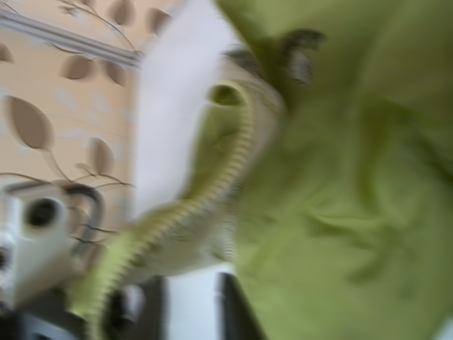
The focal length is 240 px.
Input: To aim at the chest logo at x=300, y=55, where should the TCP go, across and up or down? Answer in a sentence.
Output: For the TCP to aim directly at the chest logo at x=300, y=55, the required in-plane correction is 3.5 in right and 2.6 in up.
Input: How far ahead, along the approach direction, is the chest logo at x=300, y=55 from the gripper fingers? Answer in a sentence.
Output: For the fingertips to be even with the chest logo at x=300, y=55, the arm must advance 5.6 in.
